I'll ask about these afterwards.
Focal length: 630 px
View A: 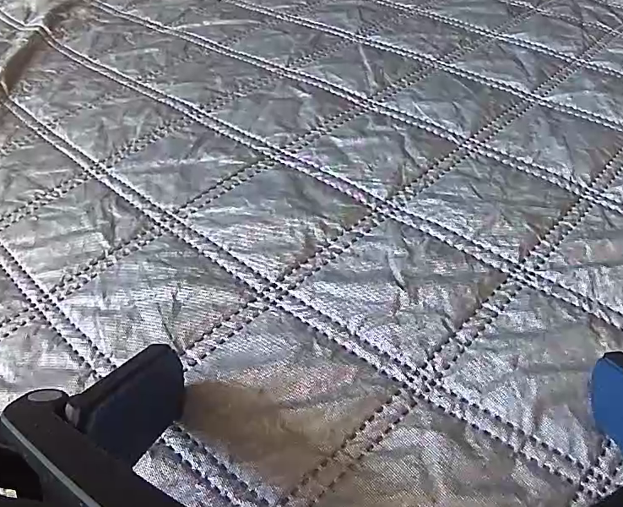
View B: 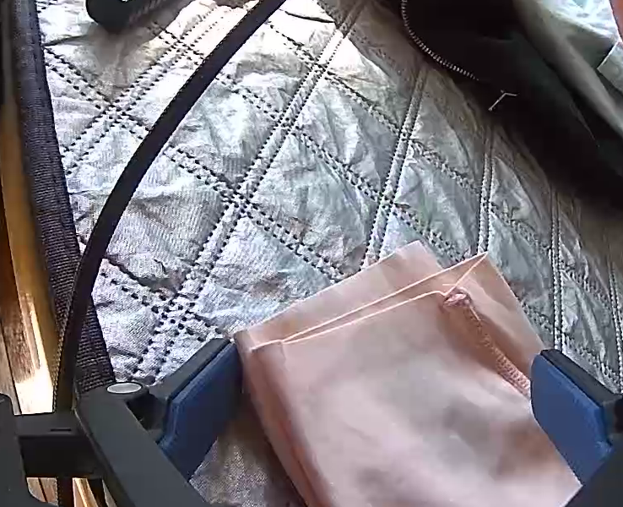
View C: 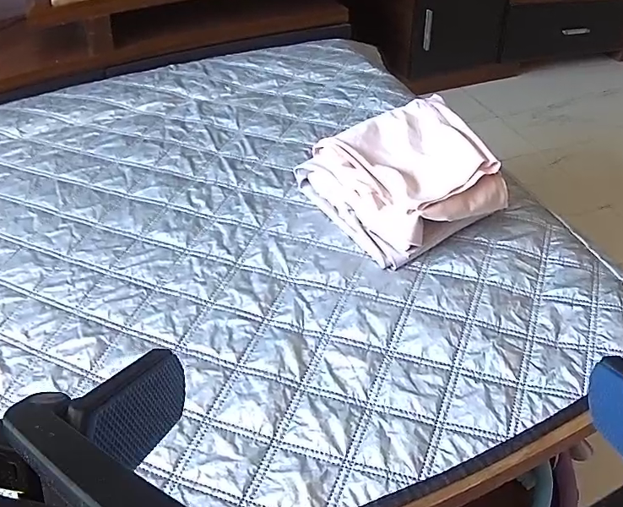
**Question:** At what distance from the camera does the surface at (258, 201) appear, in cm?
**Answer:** About 62.9cm.

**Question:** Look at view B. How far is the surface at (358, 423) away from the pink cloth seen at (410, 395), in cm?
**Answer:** It's about 2.5cm.

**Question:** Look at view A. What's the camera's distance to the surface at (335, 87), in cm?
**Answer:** Approximately 27.6cm.

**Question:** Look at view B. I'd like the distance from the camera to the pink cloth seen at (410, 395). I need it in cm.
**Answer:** About 19.5cm.

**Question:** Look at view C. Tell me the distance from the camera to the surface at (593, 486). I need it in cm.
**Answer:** Depth: 80.1cm.

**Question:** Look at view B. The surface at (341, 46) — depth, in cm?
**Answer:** Somewhere near 30.8cm.

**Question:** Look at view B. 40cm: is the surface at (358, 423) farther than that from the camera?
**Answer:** No

